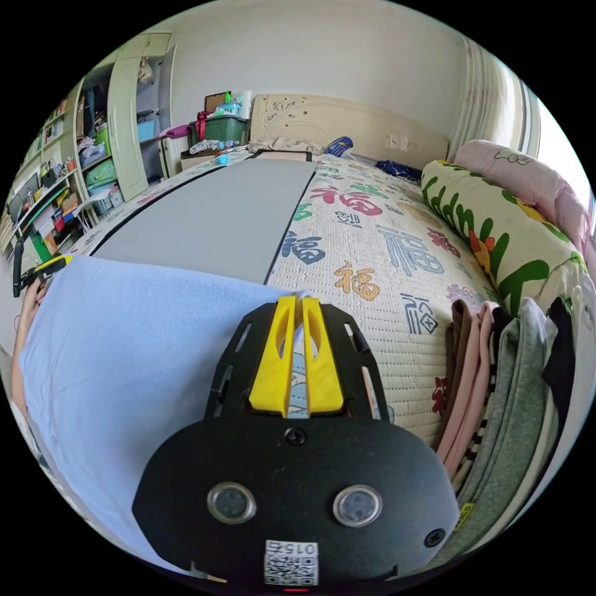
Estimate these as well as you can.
quick q: pixel (191,205) under 20cm from the cam?
Nope
Which one is closer up, pixel (351,267) or pixel (383,372)?
pixel (383,372)
Pixel (235,207) nearer to the lens than pixel (400,171)?
Yep
In this picture, how far from the camera is pixel (194,267)? Use cm.
23.5
